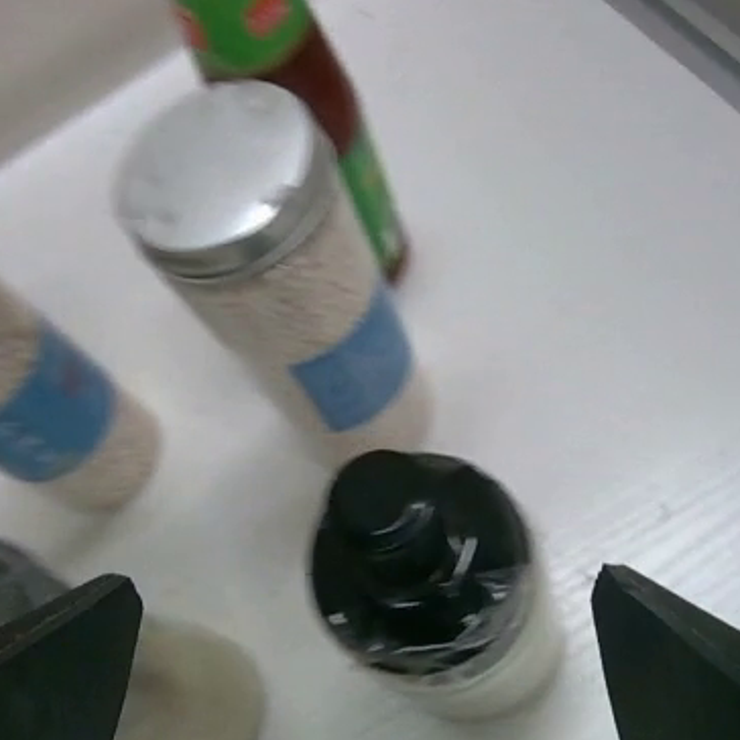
For the black-lidded jar near [423, 576], what's the left/right correction for the gripper? Reply in plain English.
For the fingers to line up with the black-lidded jar near [423, 576], the hand should shift 0.013m right.
What distance separates the black-lidded jar near [423, 576] from the camera? Reply in plain English.
The black-lidded jar near [423, 576] sits 0.185m from the camera.
